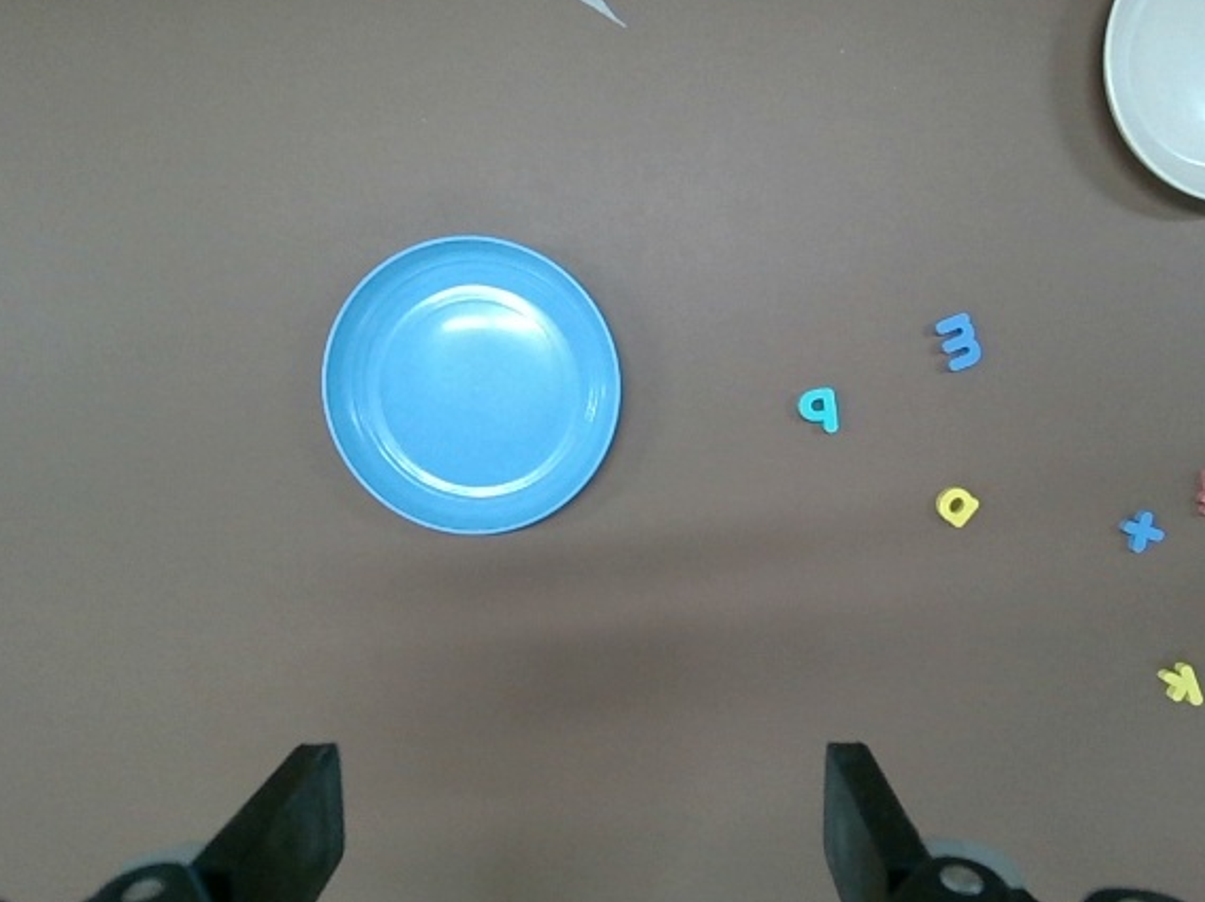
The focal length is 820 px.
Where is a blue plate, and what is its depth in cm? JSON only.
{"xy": [469, 380], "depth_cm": 55.8}
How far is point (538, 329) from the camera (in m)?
0.56
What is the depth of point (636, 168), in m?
0.55
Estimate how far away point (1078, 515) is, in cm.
58.5
